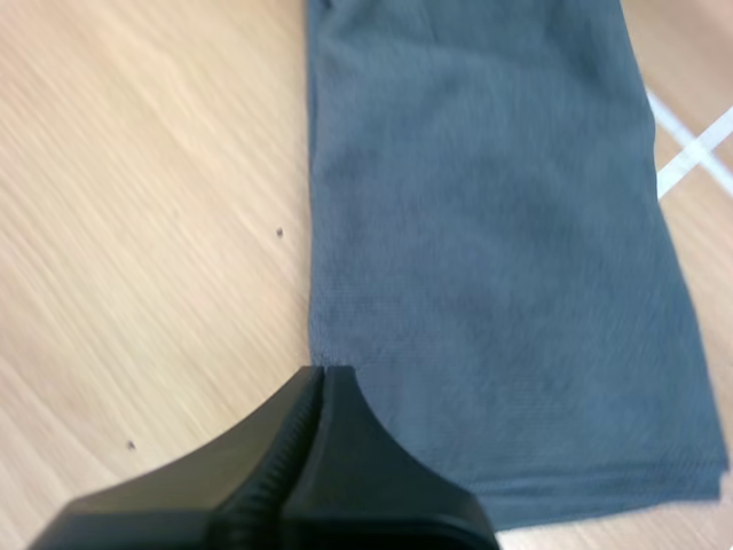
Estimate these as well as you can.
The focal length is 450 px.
Now determine: the point at (320, 327) or the point at (593, 71), which is farther from the camera?
The point at (593, 71).
What's the camera's distance to the point at (586, 496), in inches?
Approximately 7.8 in.
Measure how far the point at (519, 452) and the point at (320, 327) are from each other. Report lengths in inches.
Approximately 4.2 in.
What's the distance to the point at (519, 452) from the camera position, in inches?
Approximately 7.8 in.
depth of the point at (219, 160)
Report lengths in inches.
Approximately 8.7 in.
